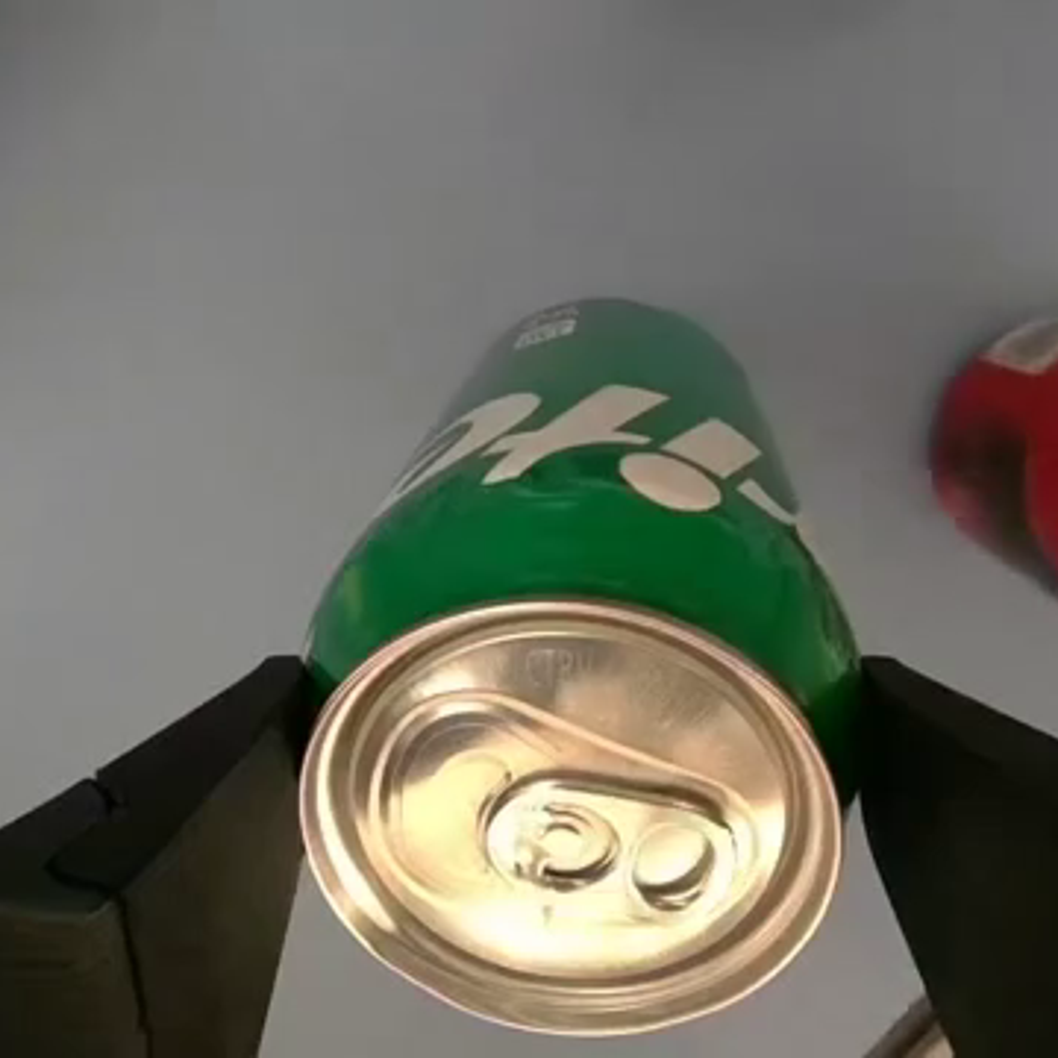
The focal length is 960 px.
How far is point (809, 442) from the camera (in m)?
0.258
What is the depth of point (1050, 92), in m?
0.230
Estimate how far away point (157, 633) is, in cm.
27.2
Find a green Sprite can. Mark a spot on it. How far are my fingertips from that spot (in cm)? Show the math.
Where the fingertips would meet: pixel (581, 704), depth ≈ 11.0 cm
Green Sprite can: pixel (586, 656), depth ≈ 9.1 cm
Forward = object depth − fingertip depth = 9.1 − 11.0 = -1.9 cm
Right of the fingertips ≈ -0.1 cm
Down from the fingertips ≈ -0.8 cm
Distance = √(forward² + right² + down²) = √((-1.9)² + (-0.1)² + (-0.8)²) = 2.1 cm
